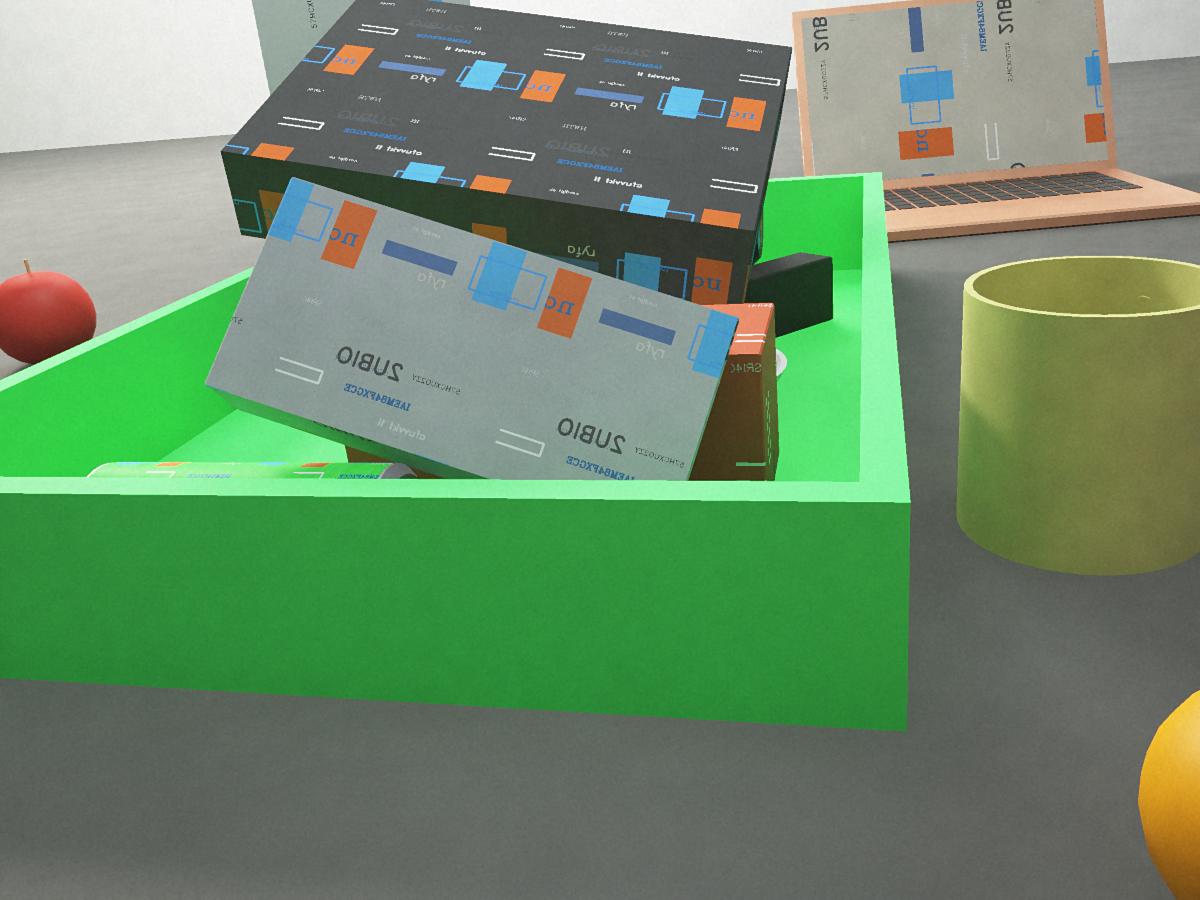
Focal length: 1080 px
| shallower of the mug located at (1082,413) and the laptop located at (971,115) | mug |
| the box located at (533,137) camera range (millimetres) | 610 |
| pixel (374,417) z distance from camera (millimetres) | 387 |
| deeper object, pixel (271,75) vs pixel (387,632) | pixel (271,75) |
